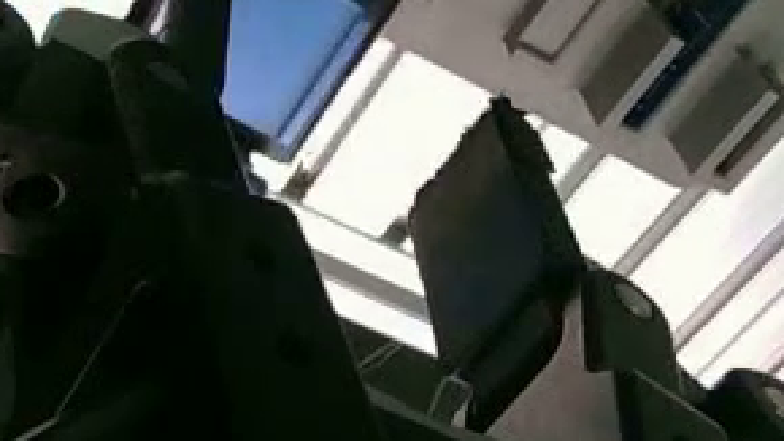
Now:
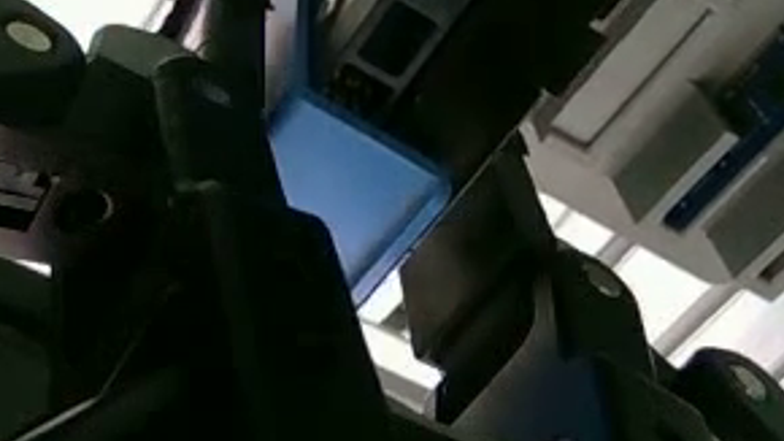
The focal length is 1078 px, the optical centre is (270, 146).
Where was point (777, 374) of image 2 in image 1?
[747, 275]
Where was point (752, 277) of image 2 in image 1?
[709, 173]
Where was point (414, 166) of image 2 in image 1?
out of view
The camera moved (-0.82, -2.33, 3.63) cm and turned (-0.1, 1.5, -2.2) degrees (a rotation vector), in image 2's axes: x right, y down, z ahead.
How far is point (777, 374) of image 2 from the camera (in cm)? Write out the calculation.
Match in image 1: (747, 275)
Lens distortion: small
Without the rotation = (747, 275) rotated by (0.1, -1.5, 2.2) degrees = (708, 289)
Disparity in y = 289 − 374 = -85 px
Pixels from centre = 289 − 146 = 143 px
Depth = (focal length × move down − pixels from centre × move ahead) ÷ disparity = (1078 × (-2.33) − 143 × 3.63) ÷ (-85) = (-2511.74 − 519.09) ÷ (-85) = -3030.83 ÷ (-85) = 35.7 cm
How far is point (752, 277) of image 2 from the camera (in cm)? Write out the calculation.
Match in image 1: (709, 173)
Lens distortion: small
Without the rotation = (709, 173) rotated by (0.1, -1.5, 2.2) degrees = (675, 187)
Disparity in y = 187 − 277 = -90 px
Pixels from centre = 187 − 146 = 41 px
Depth = (focal length × move down − pixels from centre × move ahead) ÷ disparity = (1078 × (-2.33) − 41 × 3.63) ÷ (-90) = (-2511.74 − 148.83) ÷ (-90) = -2660.57 ÷ (-90) = 29.6 cm
